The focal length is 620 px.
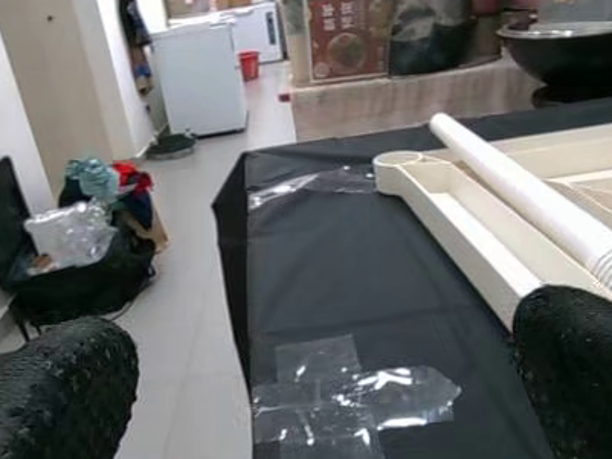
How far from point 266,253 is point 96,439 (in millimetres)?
514

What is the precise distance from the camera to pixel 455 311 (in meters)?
0.455

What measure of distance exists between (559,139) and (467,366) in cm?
42.2

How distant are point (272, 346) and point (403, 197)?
0.295m

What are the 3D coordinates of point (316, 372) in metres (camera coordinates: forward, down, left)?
(0.405, 0.095, -0.007)

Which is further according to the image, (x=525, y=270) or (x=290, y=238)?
(x=290, y=238)

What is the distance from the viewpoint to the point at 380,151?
84.0cm

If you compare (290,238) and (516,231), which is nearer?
(516,231)

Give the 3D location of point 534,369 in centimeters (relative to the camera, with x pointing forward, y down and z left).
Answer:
(9.2, 2.1, -3.4)

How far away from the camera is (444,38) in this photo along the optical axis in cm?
142.9

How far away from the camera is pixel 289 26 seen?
4.676ft

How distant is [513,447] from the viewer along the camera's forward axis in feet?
1.052

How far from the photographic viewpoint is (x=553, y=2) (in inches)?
47.43

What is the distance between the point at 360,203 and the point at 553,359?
0.604 meters

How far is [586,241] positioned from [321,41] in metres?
1.107

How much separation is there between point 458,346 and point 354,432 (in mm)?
106

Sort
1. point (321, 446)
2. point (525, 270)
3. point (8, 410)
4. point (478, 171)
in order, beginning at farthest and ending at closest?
point (478, 171), point (525, 270), point (321, 446), point (8, 410)

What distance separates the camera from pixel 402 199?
26.99 inches

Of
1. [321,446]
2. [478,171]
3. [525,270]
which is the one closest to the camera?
[321,446]

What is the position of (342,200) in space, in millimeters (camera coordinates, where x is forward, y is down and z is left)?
(705, -31, -41)

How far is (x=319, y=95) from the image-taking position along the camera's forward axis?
1.434 metres

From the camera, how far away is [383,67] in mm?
1454
